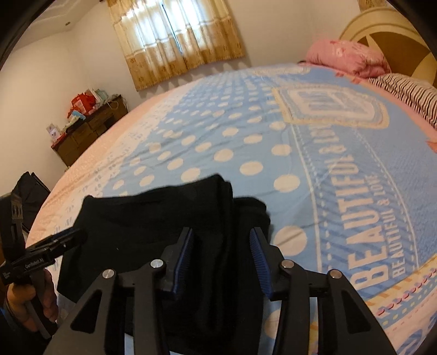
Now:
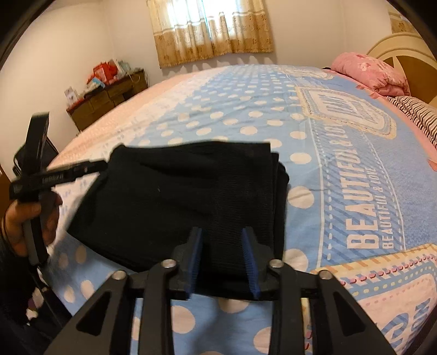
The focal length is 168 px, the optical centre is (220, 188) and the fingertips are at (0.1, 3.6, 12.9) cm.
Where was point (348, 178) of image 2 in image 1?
[347, 197]
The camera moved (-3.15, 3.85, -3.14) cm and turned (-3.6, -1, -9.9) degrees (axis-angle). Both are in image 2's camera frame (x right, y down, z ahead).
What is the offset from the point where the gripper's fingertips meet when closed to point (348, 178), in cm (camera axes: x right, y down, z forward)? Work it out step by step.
Match in image 1: (347, 197)
Lens distortion: too large to triangulate
Depth by eye ≈ 17.4 cm
Right of the camera ≈ 17.0 cm
Down from the camera ≈ -1.4 cm
From the fingertips = (right, down, depth) - fingertips = (17.0, -1.4, 17.4) - (0.1, 3.6, 12.9) = (16.9, -5.0, 4.5) cm
Would the fingertips close on that exact spot? no
